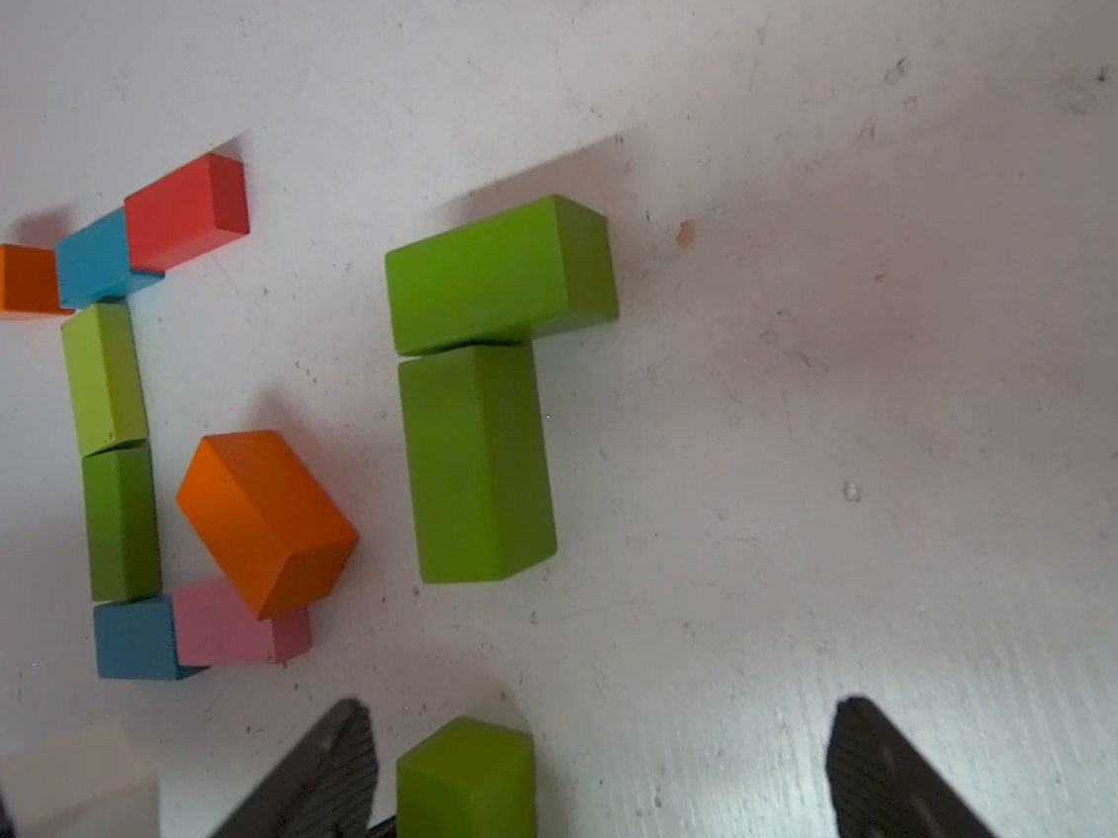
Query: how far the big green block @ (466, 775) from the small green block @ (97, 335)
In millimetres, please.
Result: 250 millimetres.
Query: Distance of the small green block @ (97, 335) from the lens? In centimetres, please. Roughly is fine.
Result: 30 centimetres.
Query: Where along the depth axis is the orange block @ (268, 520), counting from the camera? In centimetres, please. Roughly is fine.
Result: 23 centimetres.
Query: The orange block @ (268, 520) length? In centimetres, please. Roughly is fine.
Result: 7 centimetres.
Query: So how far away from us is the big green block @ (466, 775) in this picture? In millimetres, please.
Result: 187 millimetres.
